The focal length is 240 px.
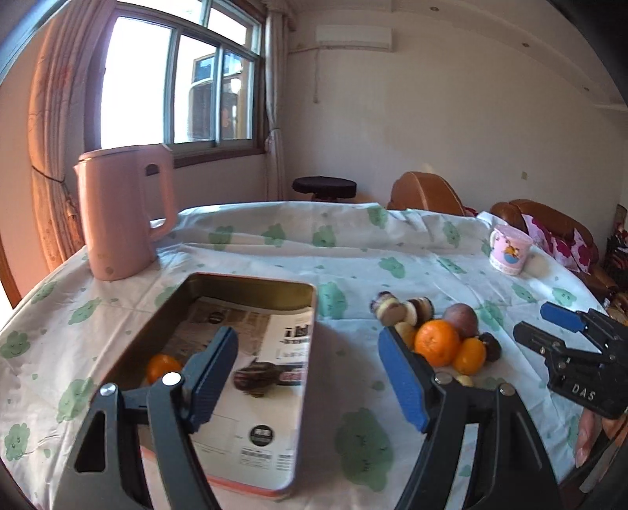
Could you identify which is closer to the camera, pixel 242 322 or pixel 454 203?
pixel 242 322

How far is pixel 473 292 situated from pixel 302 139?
8.099 ft

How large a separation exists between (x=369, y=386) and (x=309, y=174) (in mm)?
2543

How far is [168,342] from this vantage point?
0.701ft

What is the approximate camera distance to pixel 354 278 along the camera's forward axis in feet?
1.14

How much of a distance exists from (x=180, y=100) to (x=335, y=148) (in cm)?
163.3

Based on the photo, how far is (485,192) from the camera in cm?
202.0

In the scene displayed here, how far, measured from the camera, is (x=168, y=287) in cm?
30.1

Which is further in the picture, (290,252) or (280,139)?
(280,139)

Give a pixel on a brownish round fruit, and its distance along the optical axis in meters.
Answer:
(461, 320), 0.208 meters

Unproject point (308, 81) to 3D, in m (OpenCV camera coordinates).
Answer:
(0.013, -1.994, 1.989)

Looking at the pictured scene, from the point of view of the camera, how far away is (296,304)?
0.26 m

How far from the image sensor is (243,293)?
0.872 ft

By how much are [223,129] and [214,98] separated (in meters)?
0.30

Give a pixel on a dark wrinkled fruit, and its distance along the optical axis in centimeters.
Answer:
[255,377], 16.4 centimeters

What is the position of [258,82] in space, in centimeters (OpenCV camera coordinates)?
(-46.9, -179.3, 177.0)

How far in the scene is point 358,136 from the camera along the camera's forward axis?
2179mm

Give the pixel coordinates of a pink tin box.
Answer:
[300, 391]

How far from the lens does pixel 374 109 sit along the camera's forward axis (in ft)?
6.55

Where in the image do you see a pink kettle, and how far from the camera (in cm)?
(122, 212), 28.9 cm

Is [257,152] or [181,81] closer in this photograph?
[181,81]
